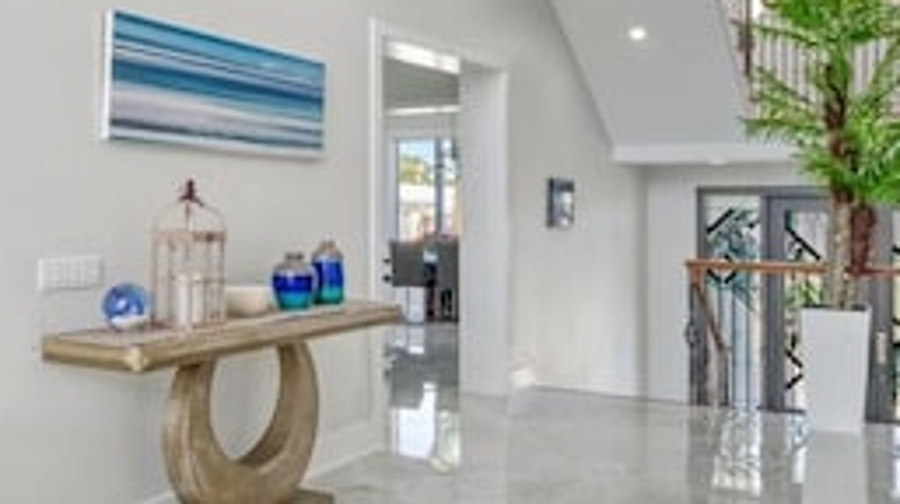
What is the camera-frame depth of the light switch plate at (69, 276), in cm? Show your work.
Edge pixels: (35, 276), (102, 270)
True size across the view: about 24.8 cm
Size in pixels = sqrt((102 - 35)^2 + (276 - 270)^2) = 67 px
Focal length: about 980 px
Depth = focal length * true size / size in pixels = 980 * 24.8 / 67 = 362.7 cm
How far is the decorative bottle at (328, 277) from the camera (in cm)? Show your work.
Edge pixels: (324, 240), (333, 305)
True size across the view: about 29.5 cm
Size in pixels = sqrt((333 - 324)^2 + (305 - 240)^2) = 66 px
Depth = focal length * true size / size in pixels = 980 * 29.5 / 66 = 438.0 cm
